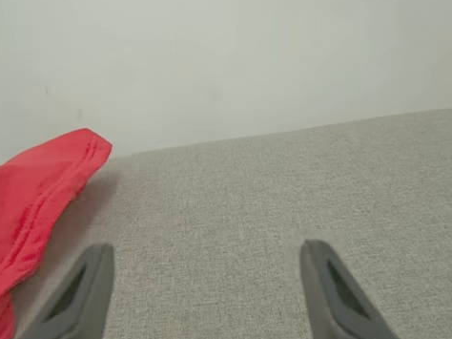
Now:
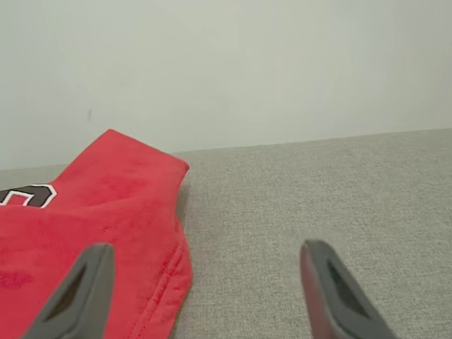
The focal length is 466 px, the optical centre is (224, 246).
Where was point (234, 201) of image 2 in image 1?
[231, 195]
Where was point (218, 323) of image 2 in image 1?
[222, 321]
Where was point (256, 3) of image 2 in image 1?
out of view
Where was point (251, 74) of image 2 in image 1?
[241, 64]
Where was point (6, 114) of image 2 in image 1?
out of view
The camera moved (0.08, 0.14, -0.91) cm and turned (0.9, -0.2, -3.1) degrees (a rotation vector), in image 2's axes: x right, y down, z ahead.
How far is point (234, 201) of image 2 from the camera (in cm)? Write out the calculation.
Same point in image 1: (231, 195)
Lens distortion: small
Corrected for the turn = (231, 195) rotated by (-0.9, 0.2, 3.1) degrees = (235, 203)
Shift in y = 203 - 201 = 2 px, too small to triangulate
Depth by eye ~ 35.3 cm
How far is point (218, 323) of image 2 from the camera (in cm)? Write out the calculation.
Same point in image 1: (222, 321)
Lens distortion: small
Corrected for the turn = (222, 321) rotated by (-0.9, 0.2, 3.1) degrees = (219, 328)
Shift in y = 328 - 323 = 5 px, too small to triangulate
Depth by eye ~ 24.6 cm
